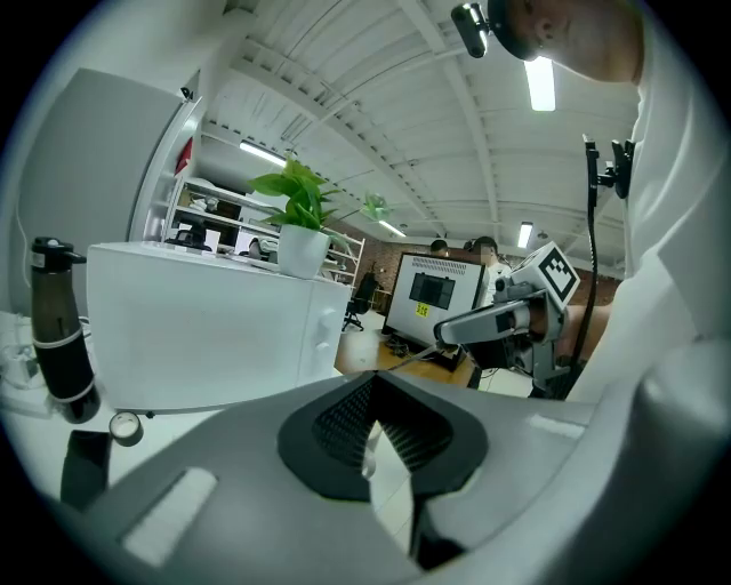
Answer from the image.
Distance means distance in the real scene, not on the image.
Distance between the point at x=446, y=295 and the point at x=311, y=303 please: about 0.61 metres
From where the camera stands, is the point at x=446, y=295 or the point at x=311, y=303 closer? the point at x=311, y=303
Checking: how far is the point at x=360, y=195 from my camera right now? about 3.84 metres
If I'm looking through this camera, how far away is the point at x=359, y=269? about 4.75 metres
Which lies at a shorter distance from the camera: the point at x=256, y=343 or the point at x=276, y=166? the point at x=256, y=343
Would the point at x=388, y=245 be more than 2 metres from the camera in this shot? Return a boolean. true
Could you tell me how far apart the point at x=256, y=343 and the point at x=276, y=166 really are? about 3.96 metres
